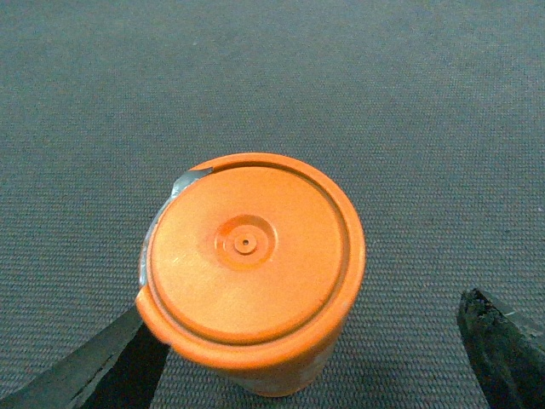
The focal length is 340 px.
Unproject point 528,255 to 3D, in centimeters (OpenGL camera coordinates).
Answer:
(10.6, -1.8, -14.5)

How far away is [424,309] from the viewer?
0.13m

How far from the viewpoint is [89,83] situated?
0.23 metres

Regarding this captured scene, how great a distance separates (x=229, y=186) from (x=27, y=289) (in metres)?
0.13

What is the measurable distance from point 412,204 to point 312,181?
4.13 inches

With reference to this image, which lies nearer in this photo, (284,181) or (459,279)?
(284,181)

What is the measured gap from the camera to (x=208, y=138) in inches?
7.63

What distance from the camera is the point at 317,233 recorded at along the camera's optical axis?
0.07 meters

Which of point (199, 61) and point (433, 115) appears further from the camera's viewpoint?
point (199, 61)

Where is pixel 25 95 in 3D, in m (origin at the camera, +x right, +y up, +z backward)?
(-0.169, 0.078, -0.228)

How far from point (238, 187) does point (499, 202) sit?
14.3cm

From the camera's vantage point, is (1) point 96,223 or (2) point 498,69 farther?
(2) point 498,69

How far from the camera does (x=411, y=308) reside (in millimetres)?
134

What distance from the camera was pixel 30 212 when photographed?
0.17 metres

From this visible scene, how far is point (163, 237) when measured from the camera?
0.07m

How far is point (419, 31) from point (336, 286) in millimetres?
256

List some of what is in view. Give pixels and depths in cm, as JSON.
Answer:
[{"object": "orange cap", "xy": [252, 269], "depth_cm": 6.5}]

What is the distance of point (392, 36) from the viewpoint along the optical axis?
0.820 ft
